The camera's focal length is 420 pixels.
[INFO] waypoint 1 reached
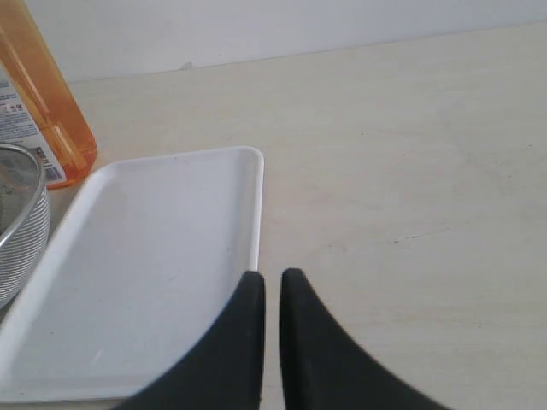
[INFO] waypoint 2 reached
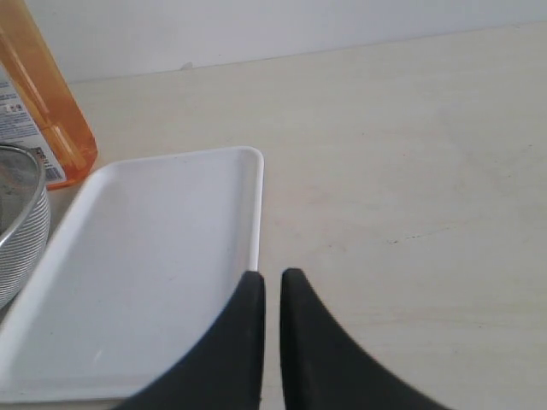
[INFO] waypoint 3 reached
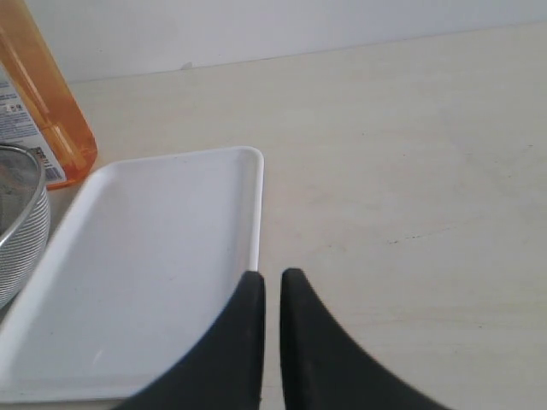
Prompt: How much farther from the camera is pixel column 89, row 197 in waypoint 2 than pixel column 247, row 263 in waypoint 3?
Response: 11.2 cm

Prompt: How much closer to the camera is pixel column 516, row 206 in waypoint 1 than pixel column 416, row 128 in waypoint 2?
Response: 10.9 cm

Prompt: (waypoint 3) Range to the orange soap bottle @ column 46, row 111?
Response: approx. 42.6 cm

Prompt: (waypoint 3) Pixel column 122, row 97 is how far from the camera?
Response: approx. 66.1 cm

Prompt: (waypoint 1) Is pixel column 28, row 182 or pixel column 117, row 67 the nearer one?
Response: pixel column 28, row 182

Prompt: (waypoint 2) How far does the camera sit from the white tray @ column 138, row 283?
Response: approx. 35.2 cm

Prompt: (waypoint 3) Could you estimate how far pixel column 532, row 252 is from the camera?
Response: approx. 30.9 cm

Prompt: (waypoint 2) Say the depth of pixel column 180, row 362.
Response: approx. 7.3 cm

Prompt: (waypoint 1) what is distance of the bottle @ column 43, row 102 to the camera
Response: approx. 42.1 cm

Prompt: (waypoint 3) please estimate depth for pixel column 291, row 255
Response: approx. 34.6 cm

